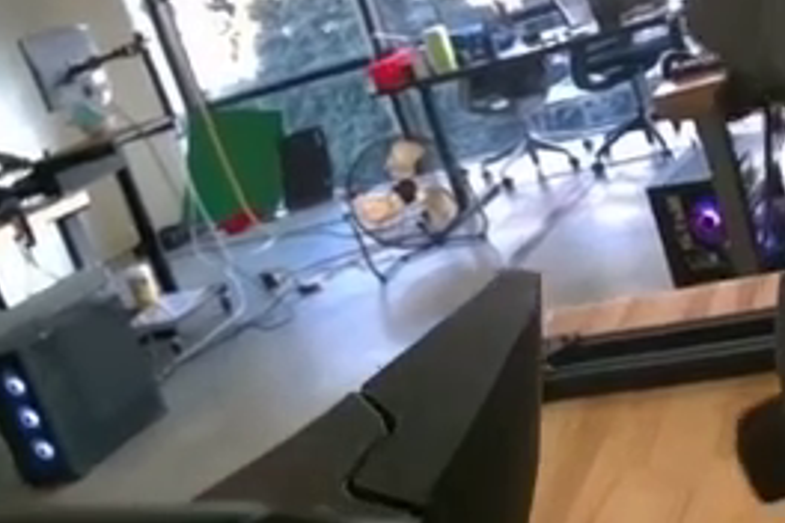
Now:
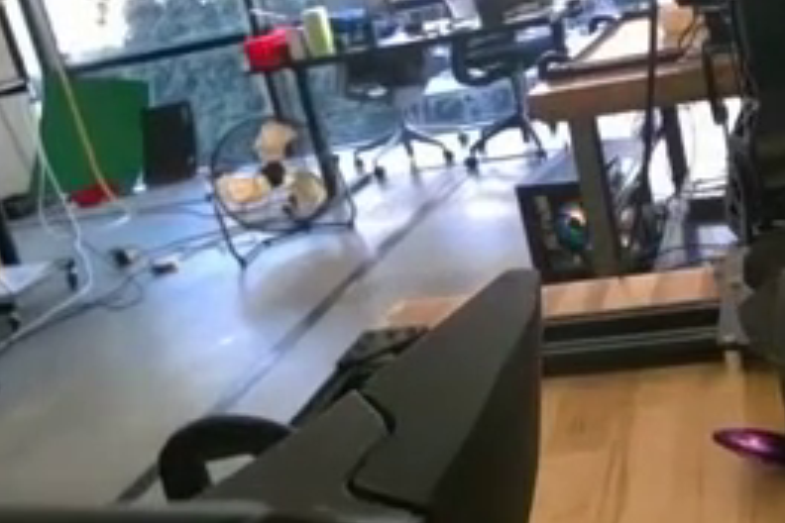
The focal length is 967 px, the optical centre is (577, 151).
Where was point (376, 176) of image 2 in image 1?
[504, 187]
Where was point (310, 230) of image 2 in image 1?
[445, 244]
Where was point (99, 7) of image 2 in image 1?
[232, 43]
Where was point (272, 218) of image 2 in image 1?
[407, 234]
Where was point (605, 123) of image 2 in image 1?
[732, 118]
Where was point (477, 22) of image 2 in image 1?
[594, 27]
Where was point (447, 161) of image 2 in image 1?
[573, 168]
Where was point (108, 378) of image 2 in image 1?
[266, 396]
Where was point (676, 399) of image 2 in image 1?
out of view
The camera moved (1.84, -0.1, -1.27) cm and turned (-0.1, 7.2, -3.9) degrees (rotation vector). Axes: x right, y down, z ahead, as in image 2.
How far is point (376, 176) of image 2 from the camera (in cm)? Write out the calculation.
In image 1: (504, 187)
Lens distortion: small
Without the rotation = (504, 187) rotated by (0.1, -7.2, 3.9) degrees = (378, 177)
Shift in x = 378 - 376 = 2 px, too small to triangulate
Depth ≈ 506.7 cm
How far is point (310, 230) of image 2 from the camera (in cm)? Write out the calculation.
In image 1: (445, 244)
Lens distortion: small
Without the rotation = (445, 244) rotated by (0.1, -7.2, 3.9) degrees = (312, 231)
Shift in x = 312 - 310 = 2 px, too small to triangulate
Depth ≈ 480.2 cm
